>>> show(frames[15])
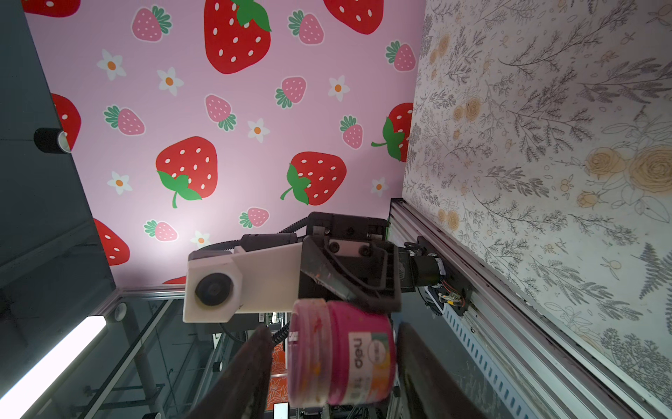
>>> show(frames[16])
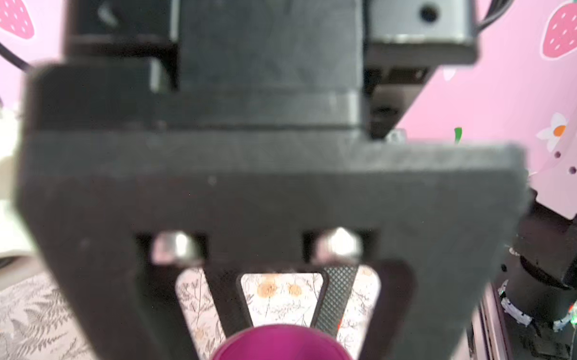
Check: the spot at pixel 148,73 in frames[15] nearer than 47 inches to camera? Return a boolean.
True
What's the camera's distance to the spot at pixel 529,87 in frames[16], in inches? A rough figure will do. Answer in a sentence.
The spot at pixel 529,87 in frames[16] appears at a camera distance of 20 inches.
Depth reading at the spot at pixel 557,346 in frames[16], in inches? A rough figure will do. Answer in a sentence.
The camera is separated from the spot at pixel 557,346 in frames[16] by 12 inches.
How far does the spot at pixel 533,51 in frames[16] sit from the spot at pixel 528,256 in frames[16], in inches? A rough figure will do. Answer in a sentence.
The distance separating the spot at pixel 528,256 in frames[16] and the spot at pixel 533,51 in frames[16] is roughly 13 inches.
